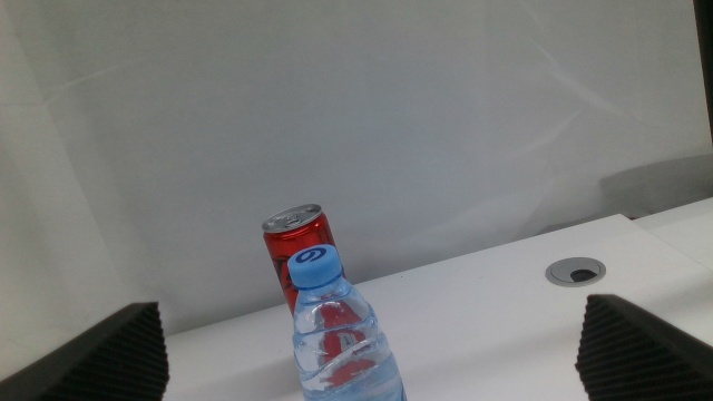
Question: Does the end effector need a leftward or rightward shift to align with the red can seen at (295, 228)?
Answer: Left.

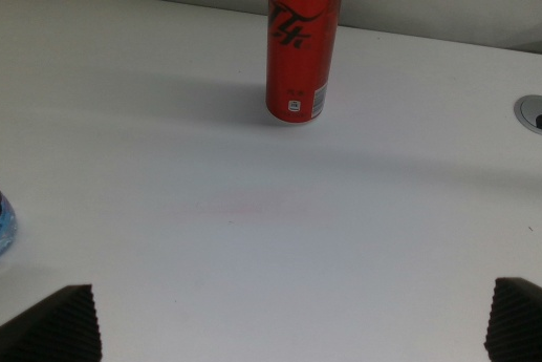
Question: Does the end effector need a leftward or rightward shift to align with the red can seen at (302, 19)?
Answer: Right.

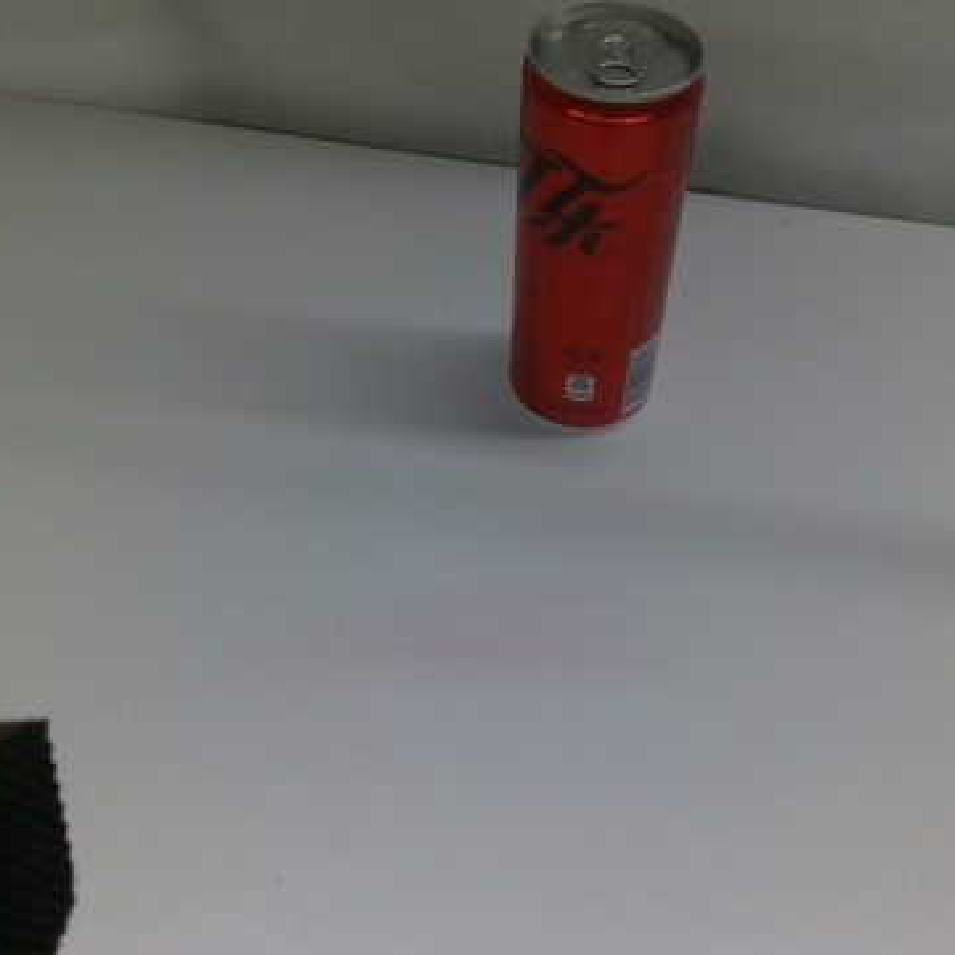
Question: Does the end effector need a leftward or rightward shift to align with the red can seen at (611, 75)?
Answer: Right.

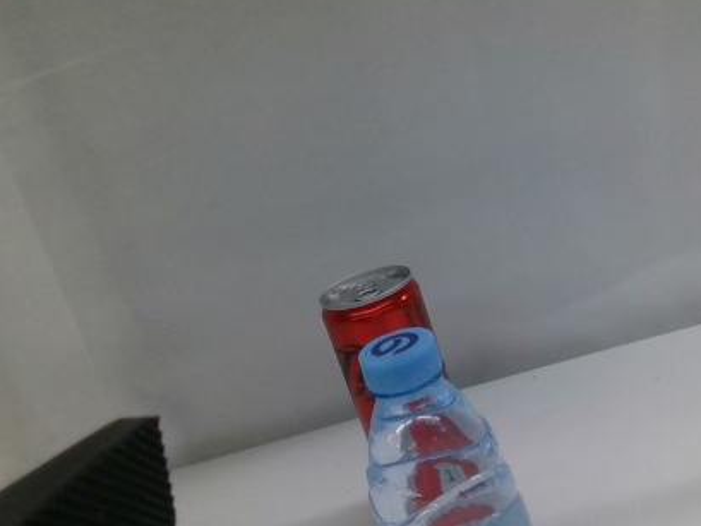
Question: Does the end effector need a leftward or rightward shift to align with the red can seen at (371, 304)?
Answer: Left.

